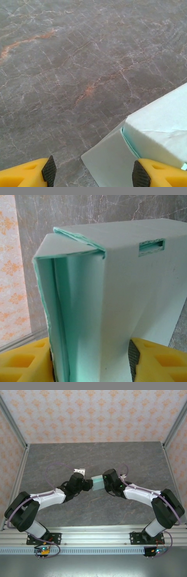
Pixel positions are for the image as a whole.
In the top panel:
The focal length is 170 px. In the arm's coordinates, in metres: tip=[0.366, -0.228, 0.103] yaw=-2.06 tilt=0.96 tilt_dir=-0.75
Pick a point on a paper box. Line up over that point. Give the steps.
Paper box: at (171, 125)
Where the gripper would land: (64, 176)
Gap right in the picture: about 0.038 m
Gap up in the picture: about 0.020 m
Picture right, in the arm's axes = (cos(yaw), sin(yaw)) = (cos(-2.06), sin(-2.06)) = (-0.470, -0.883)
Picture up, in the arm's axes = (-sin(yaw), cos(yaw)) = (0.883, -0.470)
Move = gap right * picture right + gap up * picture up = 0.038 * (-0.470, -0.883) + 0.020 * (0.883, -0.470) = (0.000, -0.043) m
New position = tip + move = (0.366, -0.228) + (0.000, -0.043) = (0.366, -0.271) m
Distance to move = sqrt(0.000^2 + (-0.043)^2) = 0.043 m
Lined up to begin with (within 0.02 m)? 0.043 >= 0.02, so no
